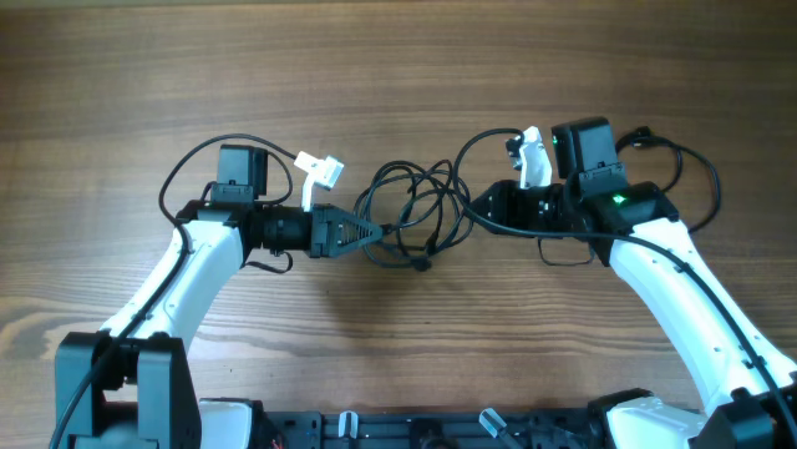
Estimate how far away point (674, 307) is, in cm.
48.1
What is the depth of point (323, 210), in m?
0.693
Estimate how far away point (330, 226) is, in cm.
72.0
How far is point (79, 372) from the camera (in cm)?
42.5
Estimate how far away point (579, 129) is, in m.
0.595
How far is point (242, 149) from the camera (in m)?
0.673
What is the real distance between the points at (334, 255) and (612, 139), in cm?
35.7
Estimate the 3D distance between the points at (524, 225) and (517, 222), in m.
0.011
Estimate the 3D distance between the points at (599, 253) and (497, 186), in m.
0.177
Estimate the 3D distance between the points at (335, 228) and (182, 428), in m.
0.338
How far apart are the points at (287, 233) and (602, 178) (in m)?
0.372
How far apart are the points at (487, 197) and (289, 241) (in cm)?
25.9
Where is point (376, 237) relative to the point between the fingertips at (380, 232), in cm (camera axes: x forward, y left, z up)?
-0.6, 0.5, -0.7
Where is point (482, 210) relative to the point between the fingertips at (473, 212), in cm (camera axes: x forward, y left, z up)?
0.4, -1.3, 0.4
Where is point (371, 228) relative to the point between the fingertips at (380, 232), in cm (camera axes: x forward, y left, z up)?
-1.0, 1.1, 0.5
